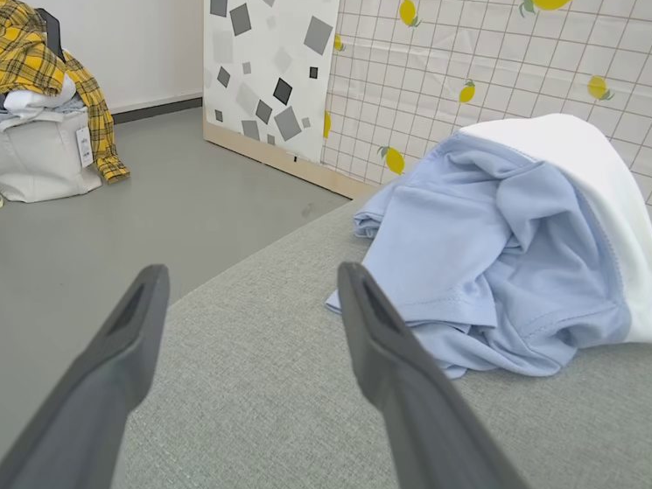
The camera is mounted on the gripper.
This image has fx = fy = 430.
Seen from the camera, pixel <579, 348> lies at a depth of 31.6 cm.
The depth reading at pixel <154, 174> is 135.9 cm.
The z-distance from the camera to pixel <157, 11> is 161.0 cm.
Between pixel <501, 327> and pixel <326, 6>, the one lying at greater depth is pixel <326, 6>.
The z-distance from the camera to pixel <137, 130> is 170.0 cm.
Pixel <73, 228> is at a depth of 103.4 cm.
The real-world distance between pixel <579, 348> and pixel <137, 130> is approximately 177.3 cm.
